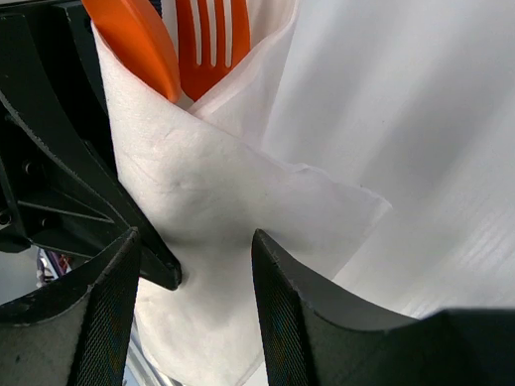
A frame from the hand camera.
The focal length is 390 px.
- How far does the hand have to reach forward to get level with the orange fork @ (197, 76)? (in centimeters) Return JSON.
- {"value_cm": 2.1}
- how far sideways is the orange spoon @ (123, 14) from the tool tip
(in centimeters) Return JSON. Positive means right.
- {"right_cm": -1.6}
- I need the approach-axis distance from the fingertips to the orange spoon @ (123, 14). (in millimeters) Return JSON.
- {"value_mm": 10}
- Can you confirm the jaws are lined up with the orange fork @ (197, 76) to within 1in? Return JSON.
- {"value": false}
